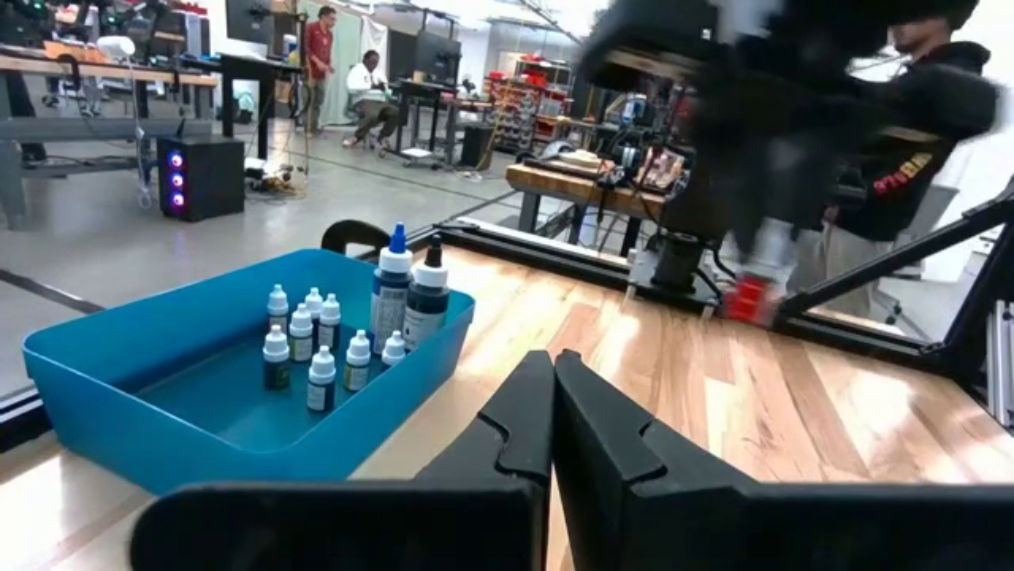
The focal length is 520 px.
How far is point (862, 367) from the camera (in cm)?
66.1
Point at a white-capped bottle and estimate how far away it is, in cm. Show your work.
Pixel: (322, 370)
Edges: (321, 348), (321, 411)
Apparent span = 411 - 348 = 63 px
True span ≈ 4.7 cm
Depth = focal length · true span / apparent span = 520 · 4.7 / 63 = 38.8 cm
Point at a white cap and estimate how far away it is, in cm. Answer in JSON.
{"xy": [396, 343], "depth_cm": 42.6}
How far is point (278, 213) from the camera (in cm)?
342.0
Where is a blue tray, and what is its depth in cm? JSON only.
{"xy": [206, 414], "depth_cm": 35.6}
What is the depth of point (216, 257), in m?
2.67
